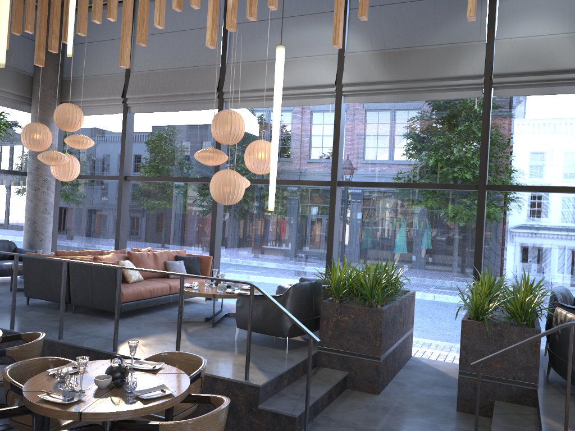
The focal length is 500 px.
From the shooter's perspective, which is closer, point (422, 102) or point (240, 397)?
point (240, 397)

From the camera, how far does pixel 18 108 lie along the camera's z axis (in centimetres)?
948

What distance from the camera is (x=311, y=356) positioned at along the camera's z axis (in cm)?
411

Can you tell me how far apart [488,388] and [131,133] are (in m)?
7.32

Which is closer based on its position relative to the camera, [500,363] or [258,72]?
[500,363]

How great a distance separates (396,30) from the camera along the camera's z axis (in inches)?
280

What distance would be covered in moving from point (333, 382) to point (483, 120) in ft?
13.0

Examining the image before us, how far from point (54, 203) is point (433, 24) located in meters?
7.74

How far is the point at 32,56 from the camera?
381 inches

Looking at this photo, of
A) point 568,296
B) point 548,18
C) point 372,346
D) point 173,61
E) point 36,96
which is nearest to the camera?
point 372,346

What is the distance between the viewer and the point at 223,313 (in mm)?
7190

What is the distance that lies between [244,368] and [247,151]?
3129mm

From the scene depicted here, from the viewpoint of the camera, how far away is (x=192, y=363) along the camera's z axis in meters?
4.25

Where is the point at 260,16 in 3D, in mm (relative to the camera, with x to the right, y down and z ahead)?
(-432, -3221, 8057)

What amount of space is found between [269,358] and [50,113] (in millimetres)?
7068

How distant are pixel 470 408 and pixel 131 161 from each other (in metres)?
7.09

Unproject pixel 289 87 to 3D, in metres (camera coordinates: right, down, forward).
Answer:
(0.03, -1.98, 7.73)

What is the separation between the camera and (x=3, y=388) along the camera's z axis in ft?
17.2

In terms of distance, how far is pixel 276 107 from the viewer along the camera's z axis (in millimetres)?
3059

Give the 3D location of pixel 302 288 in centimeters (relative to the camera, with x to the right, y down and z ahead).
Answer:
(16, 80, 545)

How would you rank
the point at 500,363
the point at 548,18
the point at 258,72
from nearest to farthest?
1. the point at 500,363
2. the point at 548,18
3. the point at 258,72

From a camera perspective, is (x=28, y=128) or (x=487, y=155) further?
(x=28, y=128)

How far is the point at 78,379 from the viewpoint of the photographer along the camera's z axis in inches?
137
